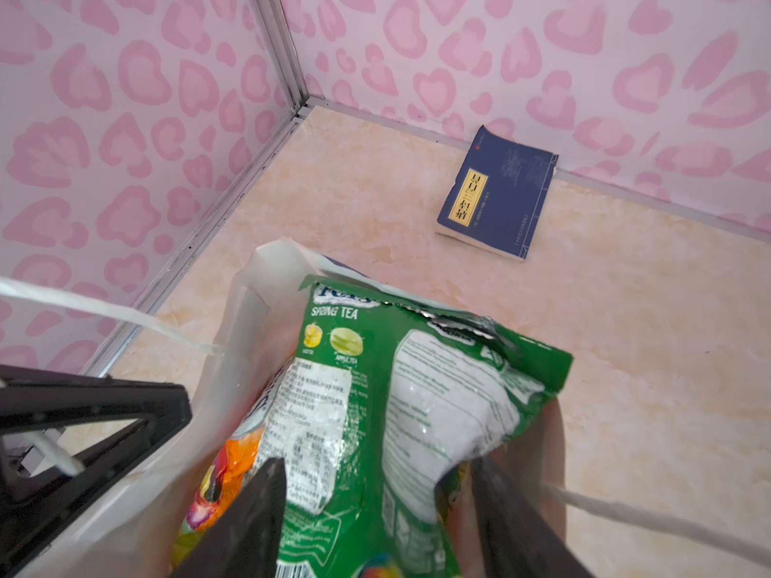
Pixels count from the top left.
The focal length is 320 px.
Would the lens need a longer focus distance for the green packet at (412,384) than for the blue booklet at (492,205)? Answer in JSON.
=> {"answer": "no"}
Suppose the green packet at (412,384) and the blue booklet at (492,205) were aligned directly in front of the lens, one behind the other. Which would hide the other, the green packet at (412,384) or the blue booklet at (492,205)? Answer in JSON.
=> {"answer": "the green packet"}
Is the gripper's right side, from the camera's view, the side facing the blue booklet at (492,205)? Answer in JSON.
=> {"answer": "yes"}
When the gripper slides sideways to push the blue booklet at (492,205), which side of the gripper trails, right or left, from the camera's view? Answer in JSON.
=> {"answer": "left"}
